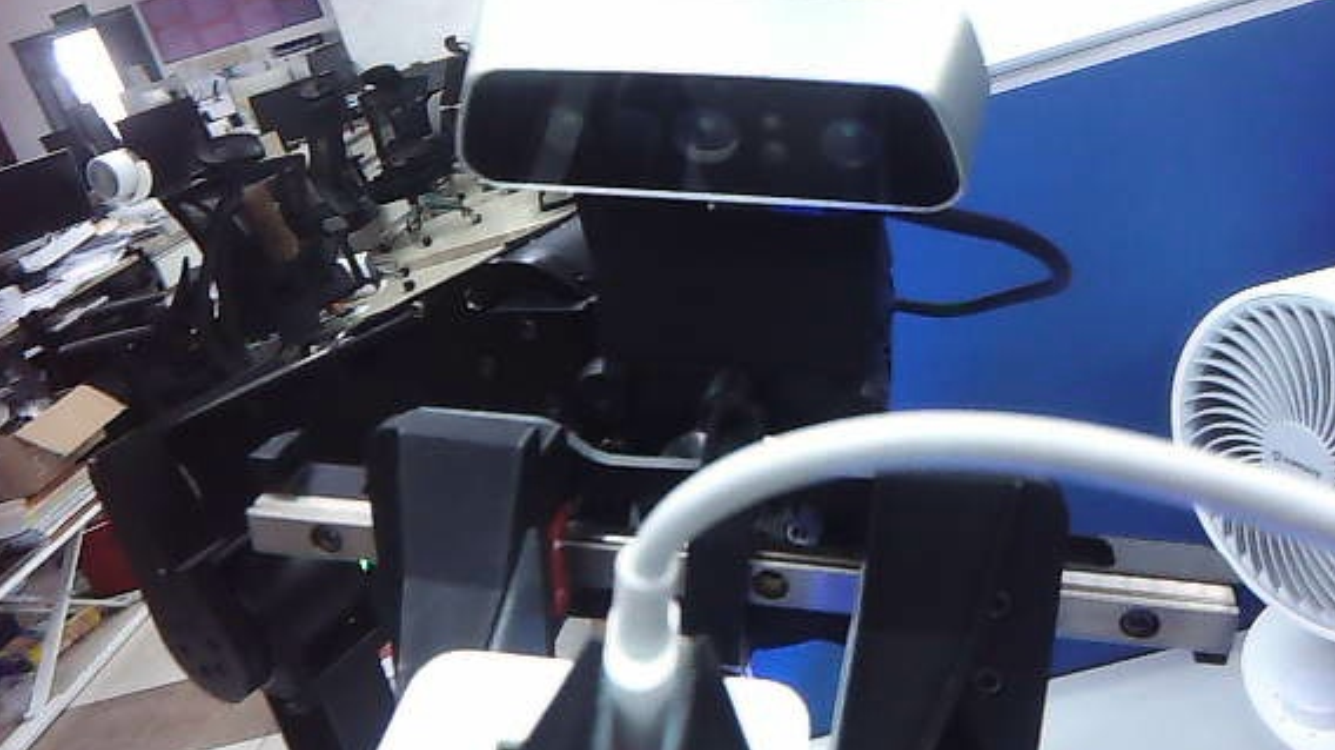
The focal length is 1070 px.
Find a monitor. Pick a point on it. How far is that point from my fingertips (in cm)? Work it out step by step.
Where the fingertips would meet: at (646, 662), depth ≈ 9.6 cm
Monitor: at (31, 201), depth ≈ 389.0 cm
Forward = object depth − fingertip depth = 389.0 − 9.6 = 379.4 cm
Right of the fingertips ≈ -258.2 cm
Down from the fingertips ≈ -19.9 cm
Straight-line distance = √(forward² + right² + down²) = √(379.4² + (-258.2)² + (-19.9)²) = 459.4 cm
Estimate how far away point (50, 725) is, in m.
2.401
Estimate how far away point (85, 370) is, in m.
3.216
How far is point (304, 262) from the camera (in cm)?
393.2
